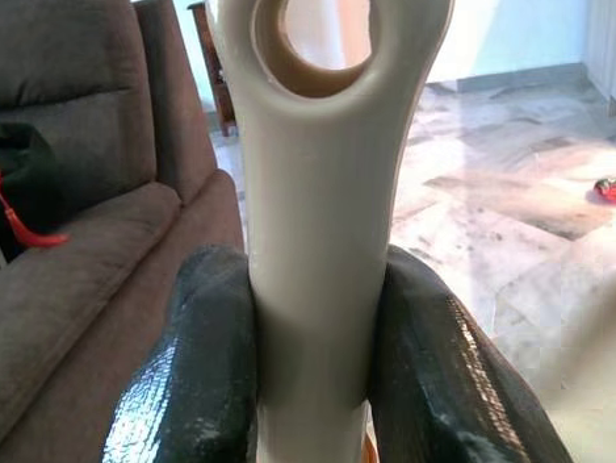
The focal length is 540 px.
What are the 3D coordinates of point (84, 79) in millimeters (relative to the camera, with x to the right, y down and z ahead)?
(-381, -259, 890)

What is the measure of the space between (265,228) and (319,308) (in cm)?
1.4

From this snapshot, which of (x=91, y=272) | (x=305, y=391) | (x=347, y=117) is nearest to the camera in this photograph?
(x=347, y=117)

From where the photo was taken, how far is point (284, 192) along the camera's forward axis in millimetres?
70

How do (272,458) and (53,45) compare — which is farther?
(53,45)

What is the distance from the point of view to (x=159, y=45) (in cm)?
99.2

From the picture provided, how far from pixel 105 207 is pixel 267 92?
90.6cm

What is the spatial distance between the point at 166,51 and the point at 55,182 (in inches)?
13.23

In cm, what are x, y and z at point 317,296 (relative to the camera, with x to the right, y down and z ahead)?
(0.1, 0.9, 7.6)

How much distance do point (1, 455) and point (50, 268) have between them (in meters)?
0.28

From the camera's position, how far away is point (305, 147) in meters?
0.07

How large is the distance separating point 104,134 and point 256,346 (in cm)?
91.0

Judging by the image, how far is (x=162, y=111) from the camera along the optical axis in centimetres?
99.9

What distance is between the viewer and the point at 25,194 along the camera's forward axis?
0.82 meters

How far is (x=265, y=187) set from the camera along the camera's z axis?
72mm

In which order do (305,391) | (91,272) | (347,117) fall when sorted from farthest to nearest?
(91,272) → (305,391) → (347,117)

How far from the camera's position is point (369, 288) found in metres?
0.08

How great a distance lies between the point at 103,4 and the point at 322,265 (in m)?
0.95

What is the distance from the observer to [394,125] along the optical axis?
2.68 inches

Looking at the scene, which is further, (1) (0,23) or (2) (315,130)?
(1) (0,23)

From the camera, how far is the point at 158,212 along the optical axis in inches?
36.49

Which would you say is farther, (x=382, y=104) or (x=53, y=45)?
(x=53, y=45)

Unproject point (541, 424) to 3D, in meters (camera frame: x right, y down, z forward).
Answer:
(0.027, 0.022, 0.064)
